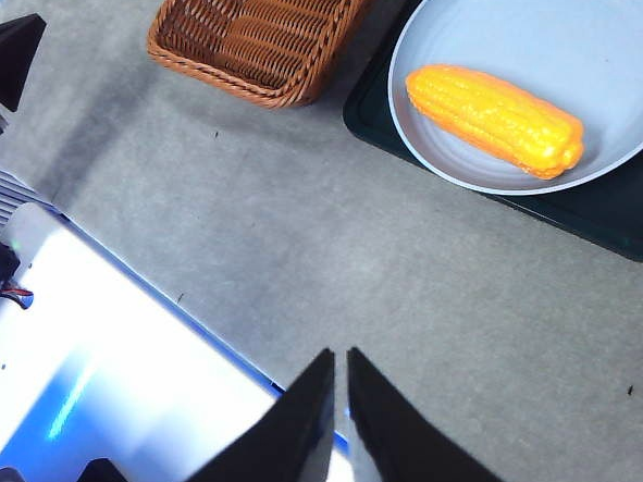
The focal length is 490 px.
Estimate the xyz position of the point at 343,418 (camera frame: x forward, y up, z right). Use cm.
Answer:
(34.1, -12.4, 1.5)

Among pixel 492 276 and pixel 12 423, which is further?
pixel 12 423

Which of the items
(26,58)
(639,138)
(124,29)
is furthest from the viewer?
(124,29)

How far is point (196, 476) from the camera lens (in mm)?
70

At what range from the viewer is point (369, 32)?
435 millimetres

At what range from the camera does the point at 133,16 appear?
585 millimetres

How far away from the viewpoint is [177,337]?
41.7cm

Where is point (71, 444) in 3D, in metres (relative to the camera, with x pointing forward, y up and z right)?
(0.429, -0.175, -0.214)

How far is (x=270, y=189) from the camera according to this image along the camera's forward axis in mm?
432

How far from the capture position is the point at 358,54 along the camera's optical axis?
1.423 feet

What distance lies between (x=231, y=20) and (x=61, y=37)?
0.28m

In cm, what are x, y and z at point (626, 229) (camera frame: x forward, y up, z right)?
(30.1, 0.7, 19.0)

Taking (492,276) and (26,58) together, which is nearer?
(492,276)

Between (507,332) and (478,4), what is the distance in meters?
0.25

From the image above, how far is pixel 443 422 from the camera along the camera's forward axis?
0.32 metres

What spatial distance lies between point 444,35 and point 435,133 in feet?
0.28

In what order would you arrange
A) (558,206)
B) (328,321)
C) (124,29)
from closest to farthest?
(558,206)
(328,321)
(124,29)

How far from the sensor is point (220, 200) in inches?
17.76

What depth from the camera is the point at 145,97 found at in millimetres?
536

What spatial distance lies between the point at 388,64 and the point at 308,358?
0.25 m

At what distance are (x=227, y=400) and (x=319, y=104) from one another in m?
0.26

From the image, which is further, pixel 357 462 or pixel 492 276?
pixel 492 276

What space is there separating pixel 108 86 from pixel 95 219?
162 millimetres
